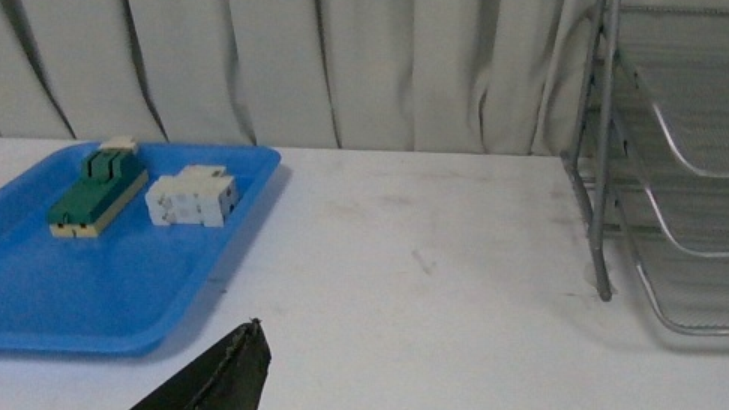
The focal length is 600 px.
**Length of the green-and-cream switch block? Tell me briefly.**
My estimate is 12.5 cm.

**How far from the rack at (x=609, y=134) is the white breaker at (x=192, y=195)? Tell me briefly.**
~40.5 cm

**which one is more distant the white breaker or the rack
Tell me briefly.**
The farther one is the white breaker.

